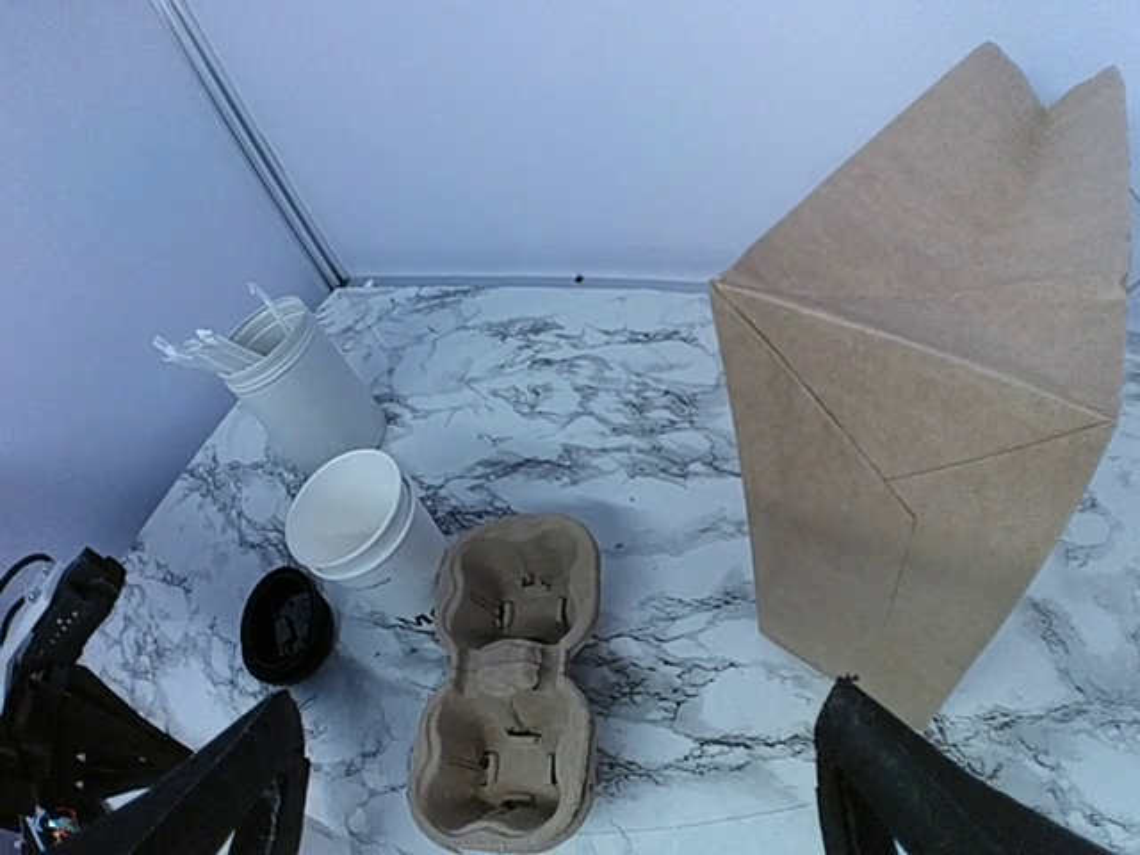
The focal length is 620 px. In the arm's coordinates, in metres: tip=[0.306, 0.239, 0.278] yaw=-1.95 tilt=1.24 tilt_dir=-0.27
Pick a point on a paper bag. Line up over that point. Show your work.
Paper bag: at (927, 392)
Where the gripper would land: (711, 842)
Gap right in the picture ≈ 0.092 m
Gap up in the picture ≈ 0.072 m
Picture right, in the arm's axes = (cos(yaw), sin(yaw)) = (cos(-1.95), sin(-1.95)) = (-0.370, -0.929)
Picture up, in the arm's axes = (-sin(yaw), cos(yaw)) = (0.929, -0.370)
Move = gap right · picture right + gap up · picture up = 0.092 · (-0.370, -0.929) + 0.072 · (0.929, -0.370) = (0.033, -0.112) m
Target = tip + move = (0.306, 0.239) + (0.033, -0.112) = (0.339, 0.127) m
Length of the move = √(0.033² + (-0.112)²) = 0.117 m
Already lined up (within 0.02 m)? 0.117 ≥ 0.02, so no
